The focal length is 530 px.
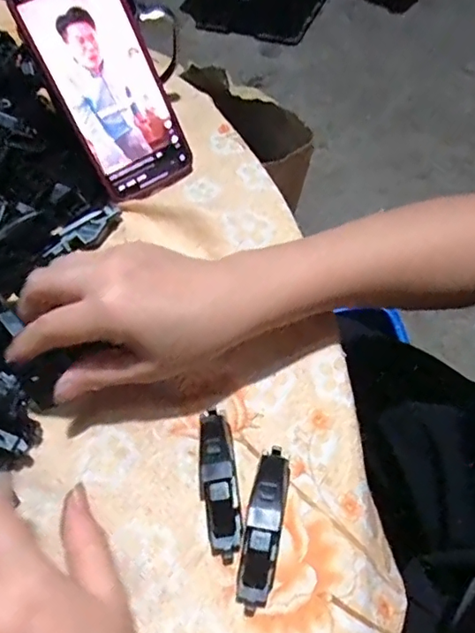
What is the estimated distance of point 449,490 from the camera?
0.43 metres

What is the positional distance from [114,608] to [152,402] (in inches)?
4.85

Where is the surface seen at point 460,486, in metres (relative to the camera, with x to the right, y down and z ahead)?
(0.184, 0.140, 0.432)

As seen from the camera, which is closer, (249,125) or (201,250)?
(201,250)

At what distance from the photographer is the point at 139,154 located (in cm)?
41.1

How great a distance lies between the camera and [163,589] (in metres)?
0.28

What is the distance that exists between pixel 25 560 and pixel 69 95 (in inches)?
11.94

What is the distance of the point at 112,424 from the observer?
33.1 centimetres

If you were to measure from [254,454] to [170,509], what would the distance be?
0.06 metres

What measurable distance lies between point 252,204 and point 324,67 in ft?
4.05

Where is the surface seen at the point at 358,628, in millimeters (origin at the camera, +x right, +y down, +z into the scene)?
(62, 158, 269)

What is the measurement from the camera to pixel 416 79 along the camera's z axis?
1.39 meters

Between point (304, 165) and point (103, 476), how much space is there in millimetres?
569

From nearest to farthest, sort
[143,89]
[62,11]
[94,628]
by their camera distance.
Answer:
[94,628]
[62,11]
[143,89]

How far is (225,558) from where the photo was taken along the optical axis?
28.8cm

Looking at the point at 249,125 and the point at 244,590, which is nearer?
the point at 244,590

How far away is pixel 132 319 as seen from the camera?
271 millimetres

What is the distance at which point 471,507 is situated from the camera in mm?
428

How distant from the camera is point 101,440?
0.33 metres

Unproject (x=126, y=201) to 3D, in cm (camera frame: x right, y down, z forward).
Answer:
(-8.6, -9.0, 41.3)

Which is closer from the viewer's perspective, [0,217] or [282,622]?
[282,622]

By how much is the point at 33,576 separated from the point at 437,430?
33.3 cm

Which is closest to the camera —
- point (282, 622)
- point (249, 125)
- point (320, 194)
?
point (282, 622)
